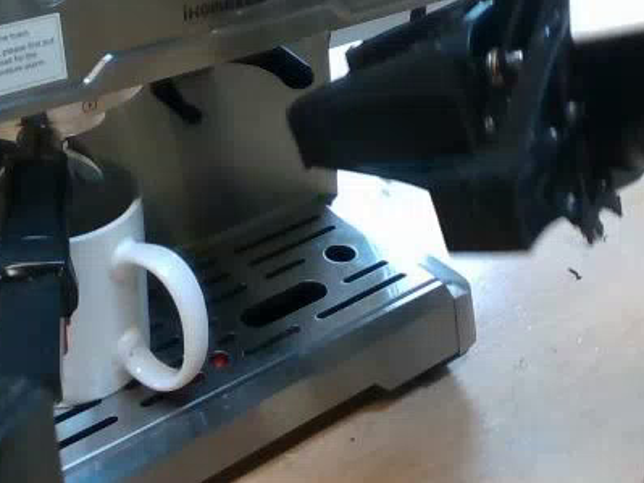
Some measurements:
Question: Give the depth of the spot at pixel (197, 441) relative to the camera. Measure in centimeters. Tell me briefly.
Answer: I'd say 46.1 cm.

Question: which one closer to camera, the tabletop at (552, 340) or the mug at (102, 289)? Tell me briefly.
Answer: Pretty sure it's the mug.

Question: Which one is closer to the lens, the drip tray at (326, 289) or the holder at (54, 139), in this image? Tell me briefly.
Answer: The holder is in front.

